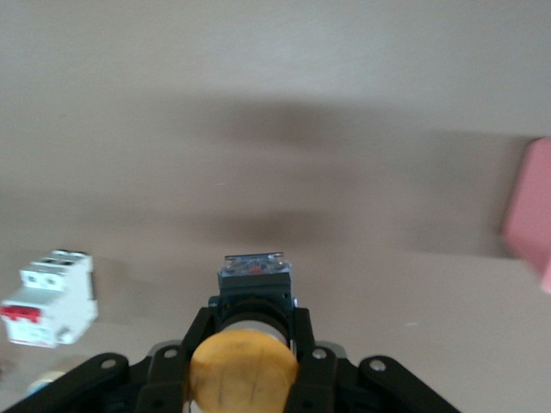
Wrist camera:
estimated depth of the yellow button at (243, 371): 11 cm.
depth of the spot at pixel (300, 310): 15 cm.
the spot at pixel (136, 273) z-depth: 33 cm.
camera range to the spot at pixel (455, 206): 29 cm.
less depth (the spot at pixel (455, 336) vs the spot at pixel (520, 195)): The spot at pixel (520, 195).
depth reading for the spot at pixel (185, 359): 11 cm.
